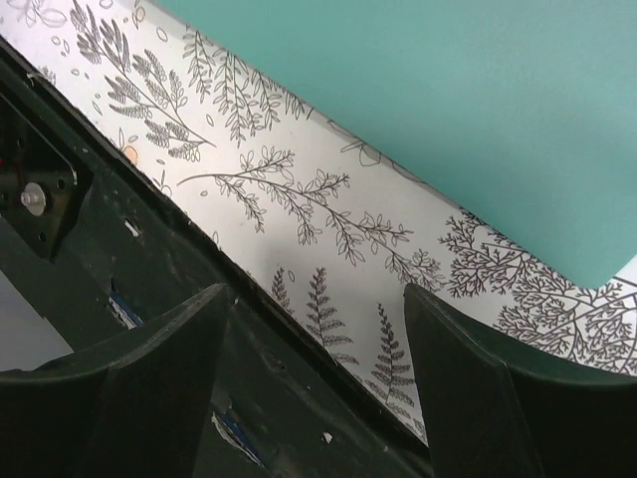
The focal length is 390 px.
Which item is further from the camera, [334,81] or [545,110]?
[334,81]

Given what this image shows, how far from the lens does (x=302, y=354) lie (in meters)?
0.185

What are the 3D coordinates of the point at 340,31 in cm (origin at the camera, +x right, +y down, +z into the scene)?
(0.8, -8.0, 14.7)

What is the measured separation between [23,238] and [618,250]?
0.308 metres

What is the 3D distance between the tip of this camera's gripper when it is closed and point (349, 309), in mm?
23

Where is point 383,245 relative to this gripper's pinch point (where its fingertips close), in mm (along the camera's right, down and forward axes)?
(27, -18, 5)

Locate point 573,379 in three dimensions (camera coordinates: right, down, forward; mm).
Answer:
(42, 22, 64)

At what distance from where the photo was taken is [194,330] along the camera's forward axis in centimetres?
10.9

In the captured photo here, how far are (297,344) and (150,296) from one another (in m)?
0.090

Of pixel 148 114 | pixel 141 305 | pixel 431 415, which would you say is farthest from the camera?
pixel 141 305

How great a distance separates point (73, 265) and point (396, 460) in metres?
0.213

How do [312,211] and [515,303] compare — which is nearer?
[515,303]

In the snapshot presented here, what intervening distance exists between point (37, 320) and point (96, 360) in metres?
0.241

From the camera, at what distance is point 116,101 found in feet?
0.652

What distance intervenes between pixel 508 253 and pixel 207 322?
104mm

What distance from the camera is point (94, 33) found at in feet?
0.647

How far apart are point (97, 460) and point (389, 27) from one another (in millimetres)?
150

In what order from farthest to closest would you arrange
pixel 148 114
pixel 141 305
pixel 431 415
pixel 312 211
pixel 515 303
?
pixel 141 305
pixel 148 114
pixel 312 211
pixel 515 303
pixel 431 415

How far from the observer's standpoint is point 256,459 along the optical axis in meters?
0.201

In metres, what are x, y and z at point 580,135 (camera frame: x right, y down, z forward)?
(0.083, -0.034, 0.122)

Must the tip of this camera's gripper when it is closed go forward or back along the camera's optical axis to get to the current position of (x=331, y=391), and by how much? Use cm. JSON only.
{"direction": "forward", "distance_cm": 3.1}

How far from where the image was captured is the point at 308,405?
0.187 metres

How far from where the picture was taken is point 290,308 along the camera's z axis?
17.7 cm

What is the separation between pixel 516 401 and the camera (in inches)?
2.56

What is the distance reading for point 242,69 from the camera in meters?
0.166

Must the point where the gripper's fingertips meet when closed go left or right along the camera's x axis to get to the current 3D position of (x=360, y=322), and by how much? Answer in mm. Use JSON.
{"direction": "right", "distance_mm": 19}

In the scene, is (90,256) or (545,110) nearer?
(545,110)
